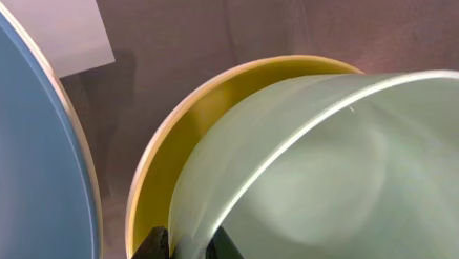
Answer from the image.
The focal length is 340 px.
left or right to line up w/ the pale green bowl @ (348, 197)?
Options: left | right
right
